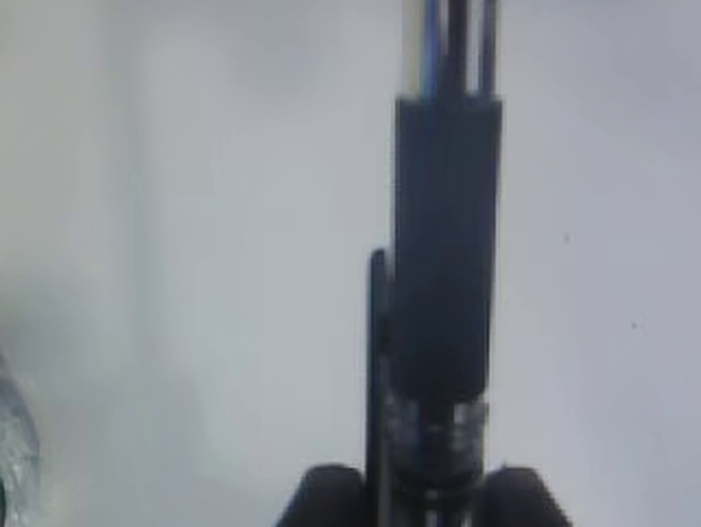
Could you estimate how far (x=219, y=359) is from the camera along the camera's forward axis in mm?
350

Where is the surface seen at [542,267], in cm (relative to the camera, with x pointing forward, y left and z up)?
(32.6, -5.9, -0.1)

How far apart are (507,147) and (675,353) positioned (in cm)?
8.1

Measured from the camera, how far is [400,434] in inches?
4.08

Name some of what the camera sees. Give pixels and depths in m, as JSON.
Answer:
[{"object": "pen", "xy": [444, 243], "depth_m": 0.098}]

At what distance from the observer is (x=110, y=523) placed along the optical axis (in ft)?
1.20

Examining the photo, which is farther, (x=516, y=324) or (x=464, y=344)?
(x=516, y=324)

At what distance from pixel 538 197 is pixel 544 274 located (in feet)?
0.08

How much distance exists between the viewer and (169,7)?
0.34 metres

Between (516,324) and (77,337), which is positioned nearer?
(516,324)

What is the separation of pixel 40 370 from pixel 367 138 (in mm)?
135

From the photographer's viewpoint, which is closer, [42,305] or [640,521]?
[640,521]

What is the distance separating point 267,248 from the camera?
34.1cm

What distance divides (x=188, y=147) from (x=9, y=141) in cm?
6.0

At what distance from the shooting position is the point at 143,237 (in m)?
0.35

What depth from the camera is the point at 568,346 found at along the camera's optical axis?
1.075 ft

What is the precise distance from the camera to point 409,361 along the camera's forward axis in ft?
0.33

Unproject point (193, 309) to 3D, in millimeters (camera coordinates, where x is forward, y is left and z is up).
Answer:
(349, 51, -15)
